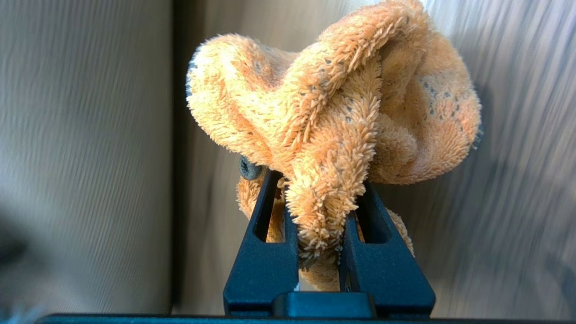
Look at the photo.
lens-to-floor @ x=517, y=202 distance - 0.137m
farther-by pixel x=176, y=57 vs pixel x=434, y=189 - 0.090m
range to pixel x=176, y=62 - 0.253m
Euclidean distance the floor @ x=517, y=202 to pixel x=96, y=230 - 0.321m
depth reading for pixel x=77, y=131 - 0.213m
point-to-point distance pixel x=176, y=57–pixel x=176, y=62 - 0.004m
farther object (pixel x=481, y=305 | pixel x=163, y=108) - pixel x=163, y=108
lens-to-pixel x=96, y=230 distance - 0.268m
